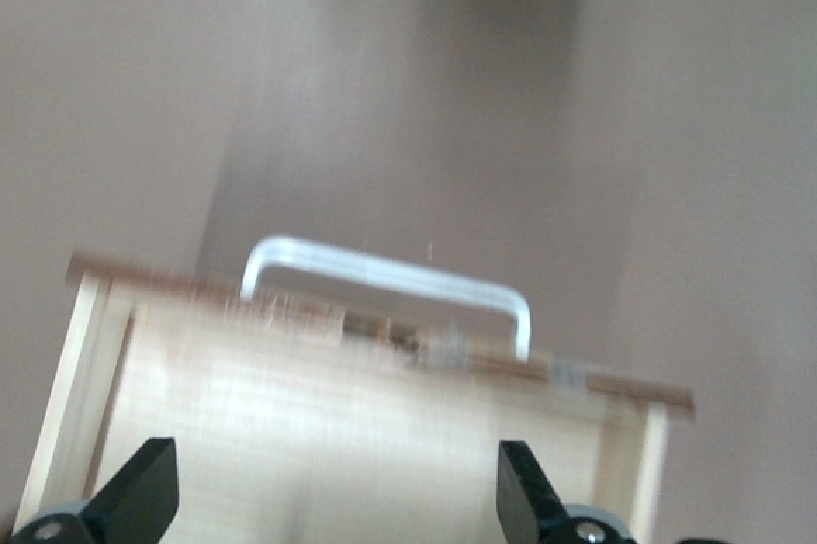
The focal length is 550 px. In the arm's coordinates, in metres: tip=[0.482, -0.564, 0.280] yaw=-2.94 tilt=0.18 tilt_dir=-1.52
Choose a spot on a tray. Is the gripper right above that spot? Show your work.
Tray: at (339, 411)
Where the gripper would land: (348, 393)
Gap right in the image ≈ -0.006 m
Gap up in the image ≈ -0.009 m
Image right, in the arm's axes = (cos(yaw), sin(yaw)) = (cos(-2.94), sin(-2.94)) = (-0.980, -0.200)
Image up, in the arm's axes = (-sin(yaw), cos(yaw)) = (0.200, -0.980)
Move = gap right · image right + gap up · image up = -0.006 · (-0.980, -0.200) + (-0.009) · (0.200, -0.980) = (0.004, 0.010) m
Target = tip + move = (0.482, -0.564) + (0.004, 0.010) = (0.486, -0.554) m
Distance to move = √(0.004² + 0.010²) = 0.011 m
Lined up (within 0.02 m)? 0.011 < 0.02, so yes
